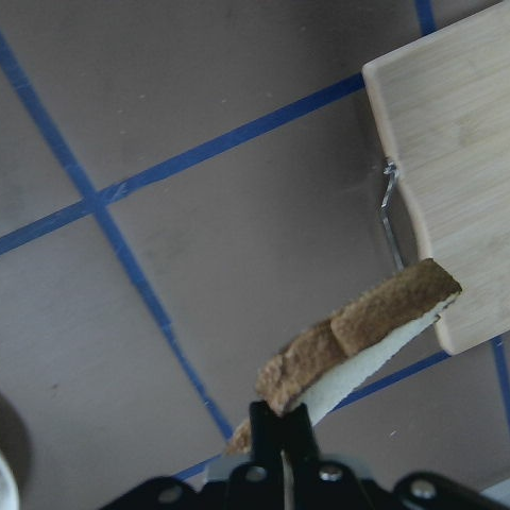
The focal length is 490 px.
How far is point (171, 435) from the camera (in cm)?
39.3
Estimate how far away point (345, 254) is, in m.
0.358
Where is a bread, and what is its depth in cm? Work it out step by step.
Location: (335, 355)
Edge pixels: (272, 409), (439, 266)
Size in the image = √((439 − 272)² + (409 − 266)²) = 220 px
Real size ≈ 7.5 cm
Distance from the camera = focal length × real size ÷ size in the image = 490 × 7.5 ÷ 220 = 16.7 cm
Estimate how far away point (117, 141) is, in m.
0.299
